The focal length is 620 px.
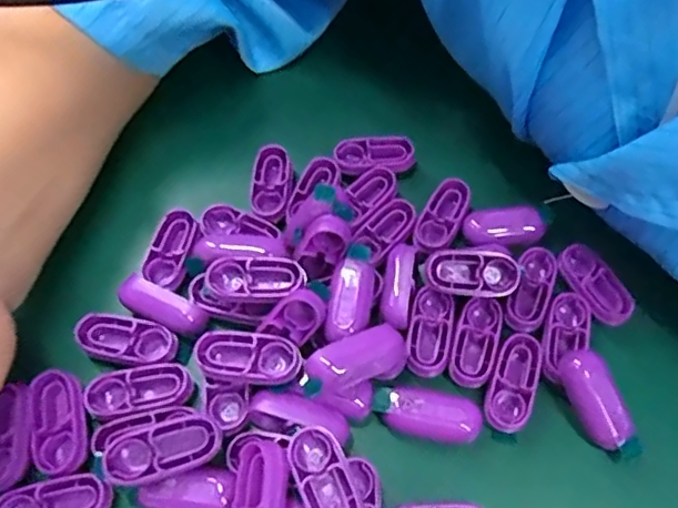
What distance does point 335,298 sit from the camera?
211 mm

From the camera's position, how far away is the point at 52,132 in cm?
22.0

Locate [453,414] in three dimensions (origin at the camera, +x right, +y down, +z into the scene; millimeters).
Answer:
(38, 53, 202)

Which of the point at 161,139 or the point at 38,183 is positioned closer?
the point at 38,183

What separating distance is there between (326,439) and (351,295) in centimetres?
4.9

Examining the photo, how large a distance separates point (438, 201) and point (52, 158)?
0.140 metres

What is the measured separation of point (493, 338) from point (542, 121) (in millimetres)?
81

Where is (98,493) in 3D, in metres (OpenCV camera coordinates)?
(-0.074, 0.074, 0.198)

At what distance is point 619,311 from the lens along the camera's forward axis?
218 millimetres

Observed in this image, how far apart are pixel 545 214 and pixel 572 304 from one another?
37mm

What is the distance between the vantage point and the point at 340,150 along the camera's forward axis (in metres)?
0.259

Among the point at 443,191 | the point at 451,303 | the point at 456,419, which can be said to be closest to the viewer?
the point at 456,419

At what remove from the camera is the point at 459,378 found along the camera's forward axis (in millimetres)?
209

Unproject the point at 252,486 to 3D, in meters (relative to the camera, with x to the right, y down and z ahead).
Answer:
(-0.025, 0.069, 0.186)

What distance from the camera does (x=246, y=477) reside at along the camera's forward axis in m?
0.188

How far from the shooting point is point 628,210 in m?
0.188

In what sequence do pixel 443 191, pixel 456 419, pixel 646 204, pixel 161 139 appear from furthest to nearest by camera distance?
pixel 161 139
pixel 443 191
pixel 456 419
pixel 646 204

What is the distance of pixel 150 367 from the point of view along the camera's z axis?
0.710 ft

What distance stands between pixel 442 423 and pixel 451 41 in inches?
5.91

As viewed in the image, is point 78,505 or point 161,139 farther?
point 161,139

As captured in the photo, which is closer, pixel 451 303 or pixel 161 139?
pixel 451 303

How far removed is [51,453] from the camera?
0.207m

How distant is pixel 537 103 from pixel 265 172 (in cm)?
11.1
